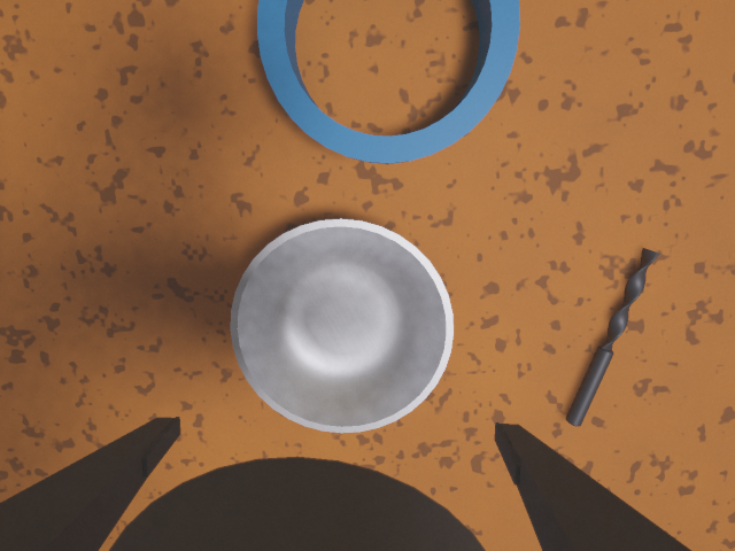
Length of the straight line joining pixel x=294, y=388 and pixel x=160, y=165? Measure in inches. No need to be exact. Number only.
Answer:
5
What's the depth of the bowl at pixel x=341, y=326 in this frame? Measure in inches. No need to be exact. Number only.
Answer:
9
the depth at pixel x=605, y=278? Measure in inches. No need to be exact. Number only.
Answer:
9
What distance separates pixel x=729, y=216 from the camera? Measure in inches. No need to be exact. Number only.
Answer:
9
More than 6 in between the camera and pixel x=672, y=225?
Answer:
Yes
Now find how far the bowl at pixel x=341, y=326 is from pixel x=605, y=278. Measure in inches. No need to be exact. Number only.
Answer:
5
